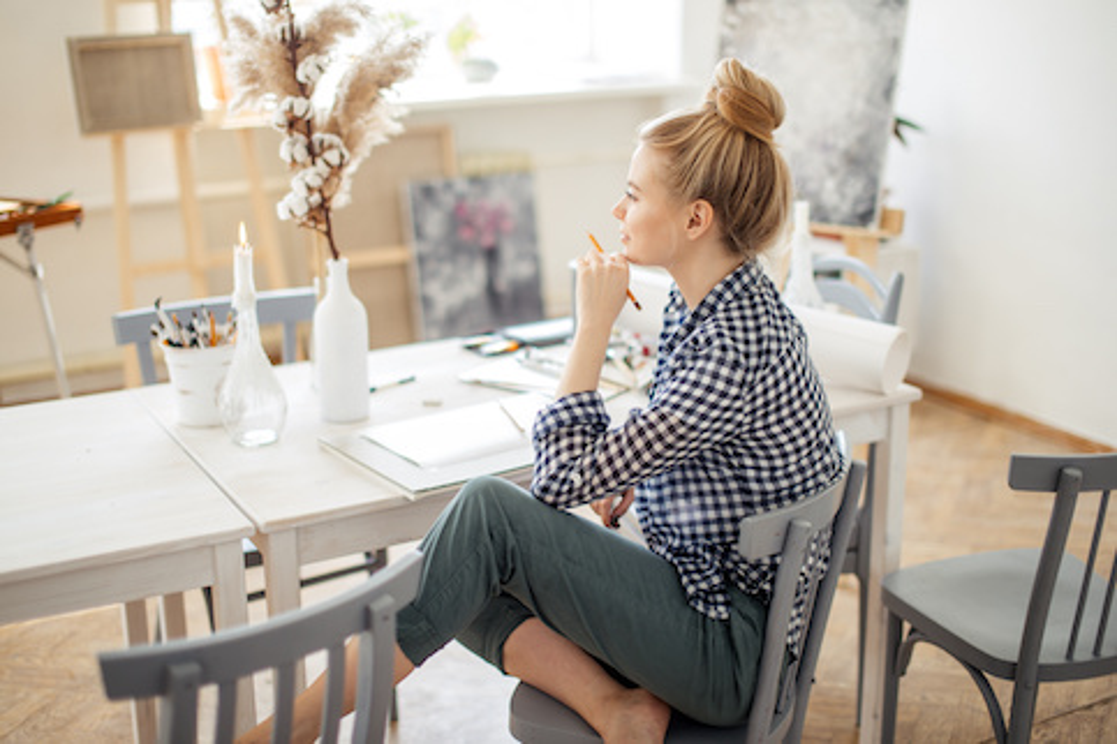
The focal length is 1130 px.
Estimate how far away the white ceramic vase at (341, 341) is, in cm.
182.5
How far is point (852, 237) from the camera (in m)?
3.865
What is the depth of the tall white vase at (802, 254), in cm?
221.3
